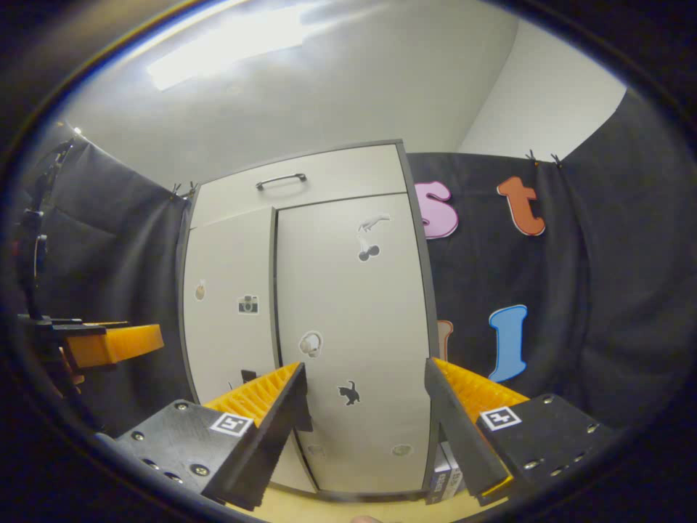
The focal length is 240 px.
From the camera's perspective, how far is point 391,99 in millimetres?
1334

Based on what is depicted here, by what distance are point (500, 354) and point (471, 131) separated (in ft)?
6.499

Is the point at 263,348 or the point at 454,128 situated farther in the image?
the point at 454,128

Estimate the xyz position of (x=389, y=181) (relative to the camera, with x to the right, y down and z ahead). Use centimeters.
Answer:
(7.8, -17.7, 42.3)

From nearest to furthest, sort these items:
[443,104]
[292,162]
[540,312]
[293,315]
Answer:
[293,315], [292,162], [540,312], [443,104]

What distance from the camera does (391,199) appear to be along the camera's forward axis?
40.7cm

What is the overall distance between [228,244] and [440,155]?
0.830m

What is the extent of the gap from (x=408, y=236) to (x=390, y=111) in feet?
5.530

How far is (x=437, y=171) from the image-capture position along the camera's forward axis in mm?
767

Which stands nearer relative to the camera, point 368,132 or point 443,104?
point 443,104

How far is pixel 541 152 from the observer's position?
79.3 centimetres

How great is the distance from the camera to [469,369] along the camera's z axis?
0.605 m

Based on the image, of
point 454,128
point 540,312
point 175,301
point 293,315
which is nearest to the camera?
point 293,315

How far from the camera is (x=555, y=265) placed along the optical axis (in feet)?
1.857

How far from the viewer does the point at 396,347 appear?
33.5 centimetres

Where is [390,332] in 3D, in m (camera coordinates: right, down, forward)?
(0.065, 0.125, 0.344)

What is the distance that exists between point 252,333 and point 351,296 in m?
0.185

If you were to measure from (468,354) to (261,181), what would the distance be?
79.9cm

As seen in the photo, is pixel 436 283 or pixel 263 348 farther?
pixel 436 283

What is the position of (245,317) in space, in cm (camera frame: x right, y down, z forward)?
(-18.0, 10.9, 36.8)

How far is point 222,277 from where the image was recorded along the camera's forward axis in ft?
1.309

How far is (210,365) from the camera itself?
1.161 ft

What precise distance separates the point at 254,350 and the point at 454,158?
3.130ft
